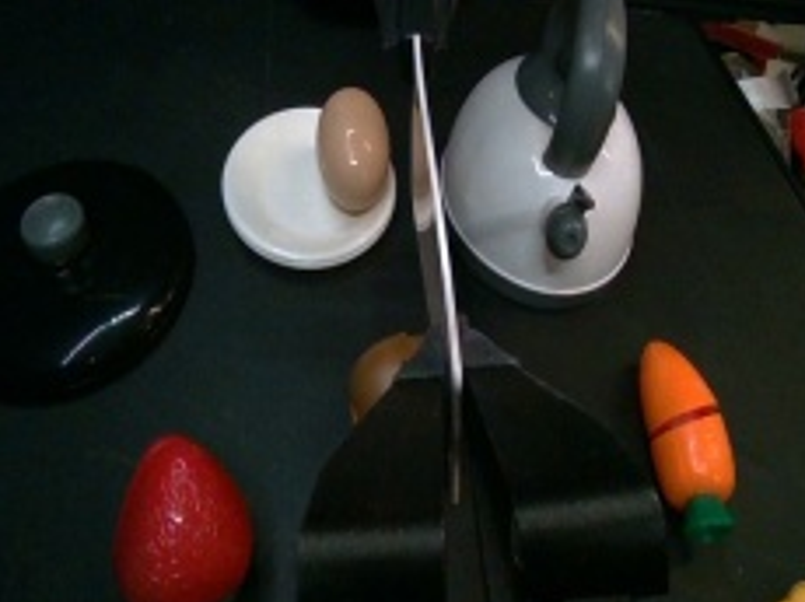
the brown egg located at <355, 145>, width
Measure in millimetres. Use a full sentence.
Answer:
In reality, the brown egg located at <355, 145> is 43 mm wide.
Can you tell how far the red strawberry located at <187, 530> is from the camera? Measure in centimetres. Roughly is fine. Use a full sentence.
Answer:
Seen from the camera, the red strawberry located at <187, 530> lies at a depth of 20 cm.
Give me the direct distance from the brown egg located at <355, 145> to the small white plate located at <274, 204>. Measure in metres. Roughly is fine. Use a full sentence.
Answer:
The real-world distance between the brown egg located at <355, 145> and the small white plate located at <274, 204> is approximately 0.06 m.
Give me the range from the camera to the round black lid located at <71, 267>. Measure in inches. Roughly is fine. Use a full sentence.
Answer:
The distance from the camera to the round black lid located at <71, 267> is 11 in.
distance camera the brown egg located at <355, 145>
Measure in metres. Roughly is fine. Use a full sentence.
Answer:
Relative to the camera, the brown egg located at <355, 145> sits at a depth of 0.33 m.
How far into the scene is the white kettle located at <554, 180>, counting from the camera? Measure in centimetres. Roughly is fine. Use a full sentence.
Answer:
The camera sees the white kettle located at <554, 180> at a depth of 30 cm.
